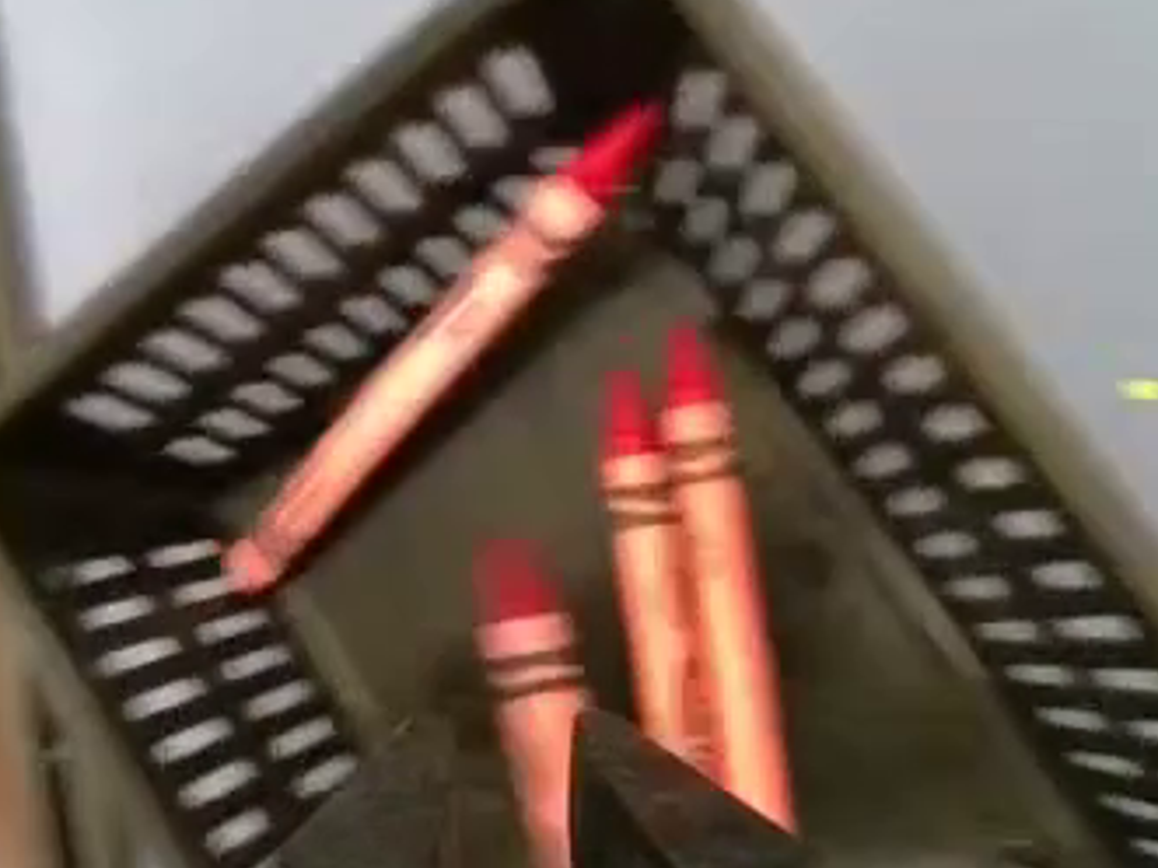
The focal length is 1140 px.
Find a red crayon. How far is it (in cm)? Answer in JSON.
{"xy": [561, 215], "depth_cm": 14.1}
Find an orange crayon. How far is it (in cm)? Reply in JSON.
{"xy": [701, 428], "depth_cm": 15.8}
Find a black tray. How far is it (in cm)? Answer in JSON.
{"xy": [1040, 736], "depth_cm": 15.6}
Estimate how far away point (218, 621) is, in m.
0.171
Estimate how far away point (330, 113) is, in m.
0.131
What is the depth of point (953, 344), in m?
0.114
